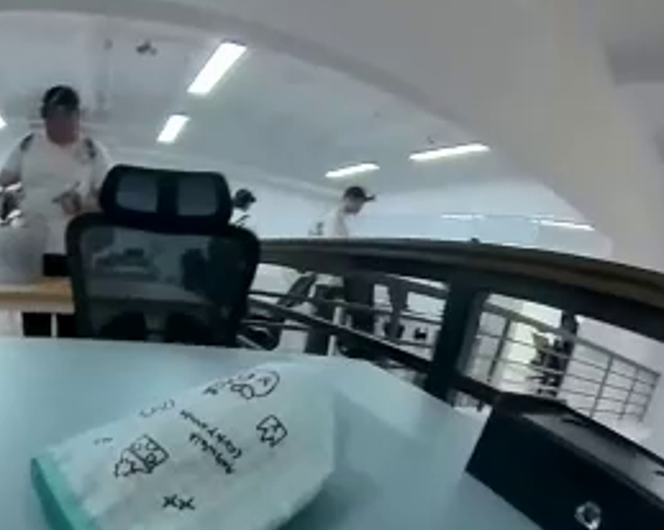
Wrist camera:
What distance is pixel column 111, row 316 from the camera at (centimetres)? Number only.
93.2
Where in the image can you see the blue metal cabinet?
Can't see any blue metal cabinet.
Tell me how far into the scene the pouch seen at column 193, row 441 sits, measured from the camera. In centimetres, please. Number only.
18.3
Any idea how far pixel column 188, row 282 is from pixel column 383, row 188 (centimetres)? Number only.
554.1
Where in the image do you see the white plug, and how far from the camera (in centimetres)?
Not in view.
